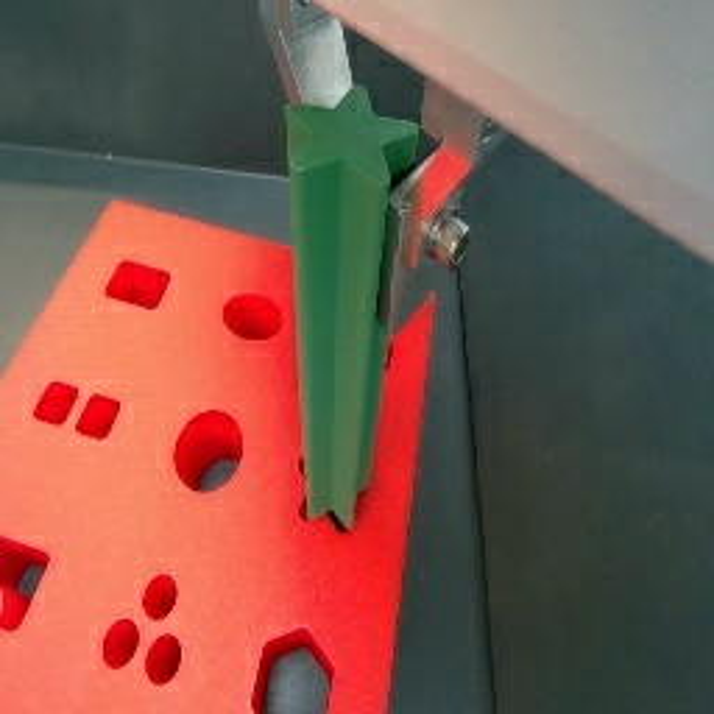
measured depth of the spot at (57, 536):
20 centimetres.
deeper object, the spot at (489, 416) vs the spot at (656, 654):
The spot at (489, 416).
depth at the spot at (255, 71):
35 centimetres.
camera-to-spot at (252, 179) distance:
39 centimetres.
distance the spot at (57, 536) to the spot at (59, 185):
27 centimetres.
the spot at (439, 481) distance from the spot at (252, 179):
26 centimetres.
